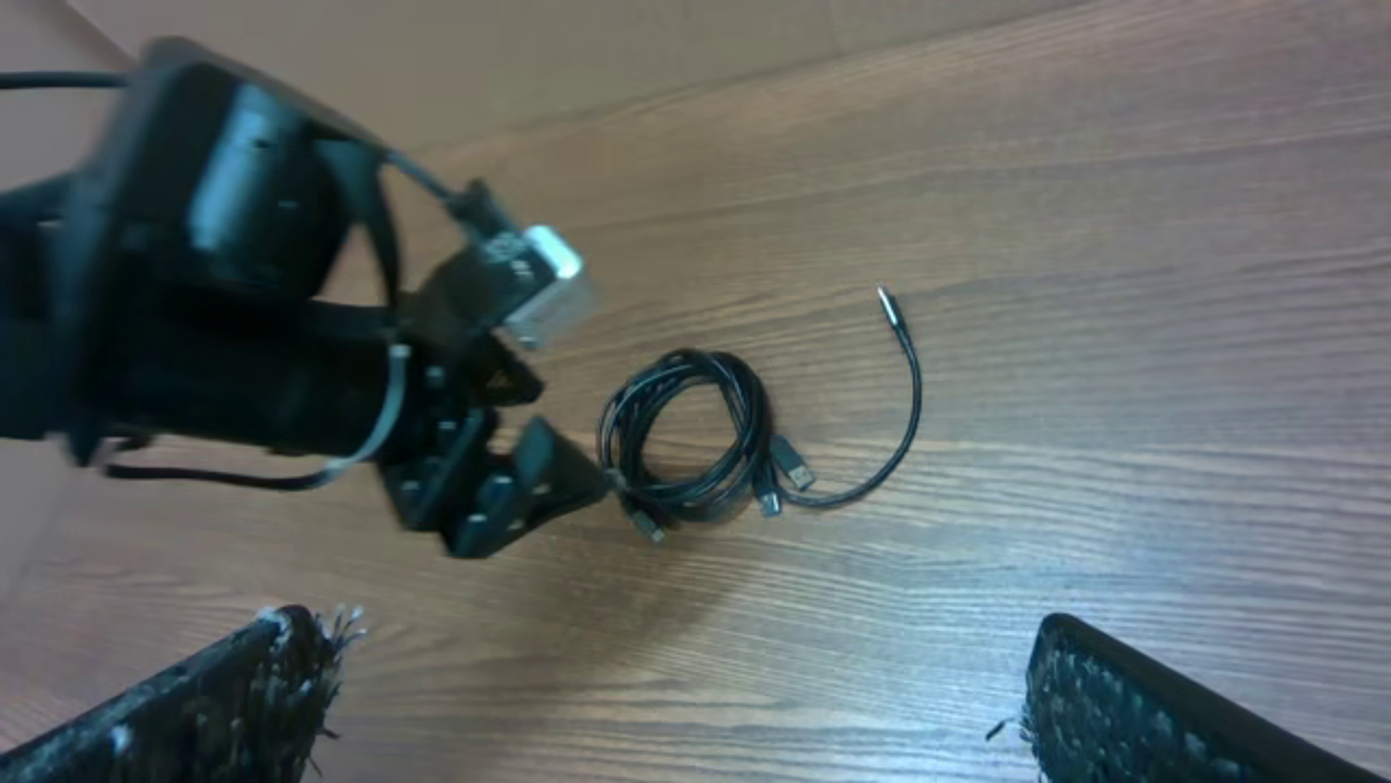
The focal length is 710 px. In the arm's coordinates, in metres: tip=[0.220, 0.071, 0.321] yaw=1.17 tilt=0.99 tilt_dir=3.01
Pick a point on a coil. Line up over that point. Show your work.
Coil: pixel (753, 414)
Where the gripper would land: (935, 743)
Offset right in the picture ≈ -0.086 m
Offset up in the picture ≈ 0.199 m
Picture right, in the arm's axes = (cos(yaw), sin(yaw)) = (cos(1.17), sin(1.17)) = (0.390, 0.921)
Picture up, in the arm's axes = (-sin(yaw), cos(yaw)) = (-0.921, 0.390)
Move = offset right × picture right + offset up × picture up = -0.086 × (0.390, 0.921) + 0.199 × (-0.921, 0.390) = (-0.217, -0.002) m
New position = tip + move = (0.220, 0.071) + (-0.217, -0.002) = (0.003, 0.069) m
Length of the move = √((-0.217)² + (-0.002)²) = 0.217 m
Lined up to begin with (within 0.02 m)? 0.217 ≥ 0.02, so no
